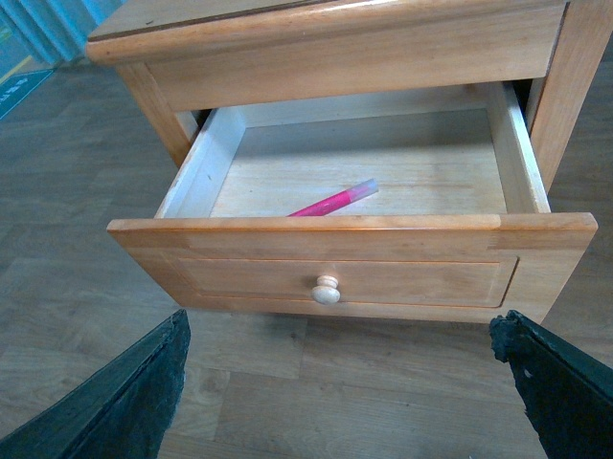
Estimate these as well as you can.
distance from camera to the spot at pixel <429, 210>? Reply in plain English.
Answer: The distance between the lens and the spot at pixel <429, 210> is 40.4 cm.
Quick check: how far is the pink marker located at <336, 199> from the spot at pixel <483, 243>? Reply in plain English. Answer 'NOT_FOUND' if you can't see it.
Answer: The distance separating the pink marker located at <336, 199> and the spot at pixel <483, 243> is roughly 19.3 cm.
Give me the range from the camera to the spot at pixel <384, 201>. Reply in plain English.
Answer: Relative to the camera, the spot at pixel <384, 201> sits at a depth of 42.6 cm.
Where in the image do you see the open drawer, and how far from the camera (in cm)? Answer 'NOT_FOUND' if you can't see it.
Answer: <413, 281>, 31.2 cm
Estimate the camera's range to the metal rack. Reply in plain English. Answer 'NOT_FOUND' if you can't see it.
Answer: NOT_FOUND
